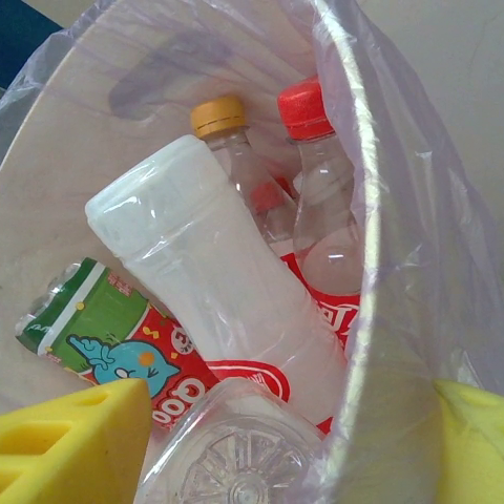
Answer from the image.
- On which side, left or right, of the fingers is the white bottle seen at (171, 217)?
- Left.
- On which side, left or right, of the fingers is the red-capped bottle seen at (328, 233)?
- Right.
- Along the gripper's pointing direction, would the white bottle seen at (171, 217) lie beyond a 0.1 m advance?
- No.
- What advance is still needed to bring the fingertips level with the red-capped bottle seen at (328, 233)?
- Roughly 9.5 cm.
